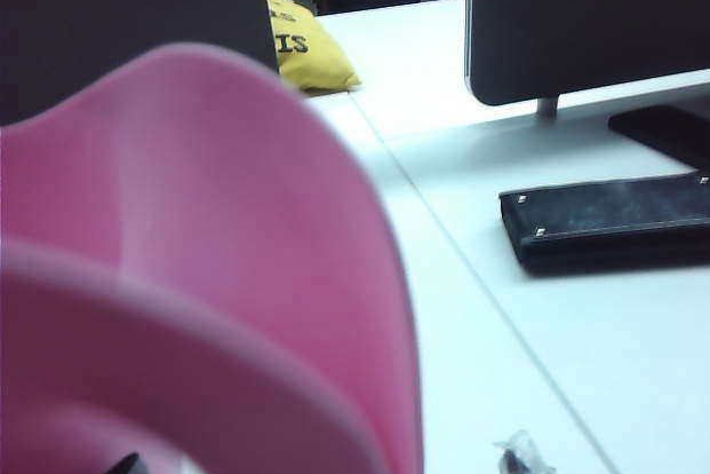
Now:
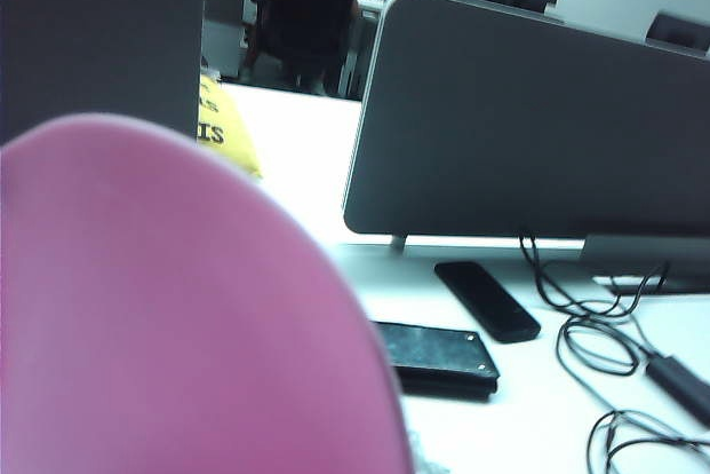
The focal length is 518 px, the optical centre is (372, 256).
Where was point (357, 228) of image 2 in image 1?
[491, 100]
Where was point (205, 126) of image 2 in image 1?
[284, 37]
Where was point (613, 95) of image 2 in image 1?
out of view
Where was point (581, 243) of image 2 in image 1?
out of view
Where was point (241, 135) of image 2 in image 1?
[327, 42]
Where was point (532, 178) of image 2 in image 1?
out of view
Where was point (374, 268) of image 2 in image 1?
[525, 140]
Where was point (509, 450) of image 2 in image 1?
out of view
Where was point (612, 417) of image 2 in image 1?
out of view
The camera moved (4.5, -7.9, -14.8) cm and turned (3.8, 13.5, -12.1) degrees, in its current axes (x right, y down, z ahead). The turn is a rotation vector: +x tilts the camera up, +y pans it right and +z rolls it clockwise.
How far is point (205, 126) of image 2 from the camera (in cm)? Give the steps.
In image 1: (284, 37)
Lens distortion: small
With the camera's turn undone = (284, 37) rotated by (-3.8, -13.5, 12.1) degrees = (204, 38)
Disparity in y = 38 − 126 = -88 px
Pixels from centre = 38 − 256 = -218 px
Depth = (focal length × move down − pixels from centre × move ahead) ÷ disparity = (518 × (-7.9) − (-218) × (-14.8)) ÷ (-88) = (-4092.2 − 3226.4) ÷ (-88) = -7318.6 ÷ (-88) = 83.2 cm
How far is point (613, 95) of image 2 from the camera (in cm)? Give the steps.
In image 1: out of view, so can't triangulate
Estimated depth ≈ 75.2 cm
